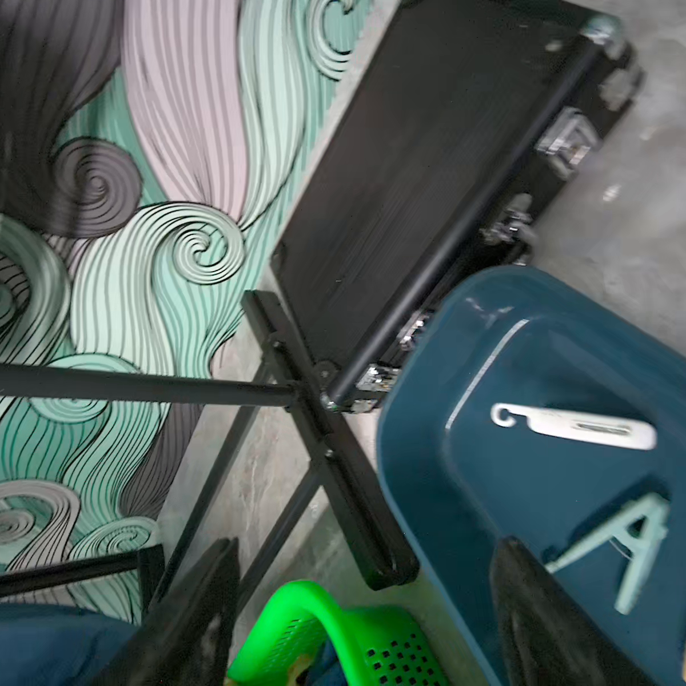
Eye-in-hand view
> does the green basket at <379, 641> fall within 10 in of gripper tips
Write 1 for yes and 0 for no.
1
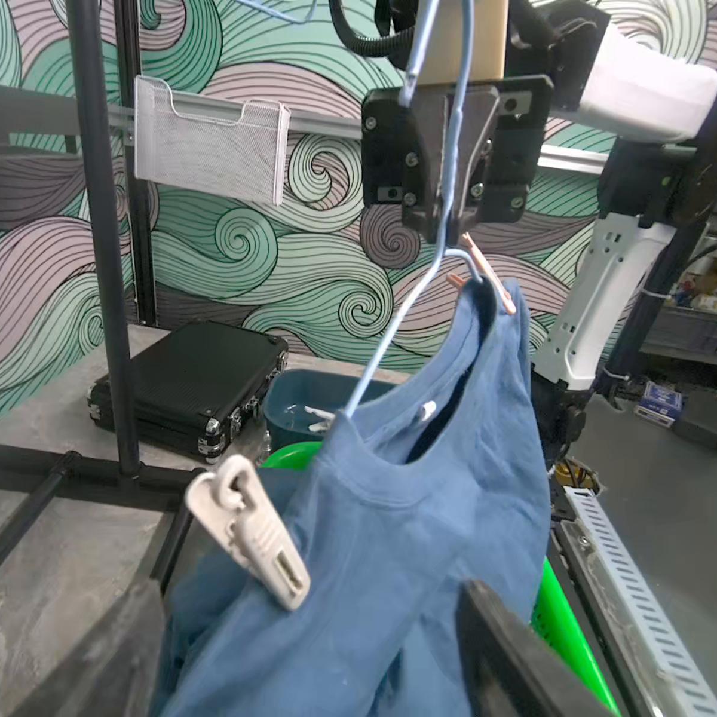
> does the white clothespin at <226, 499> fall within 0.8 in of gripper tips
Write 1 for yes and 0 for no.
0
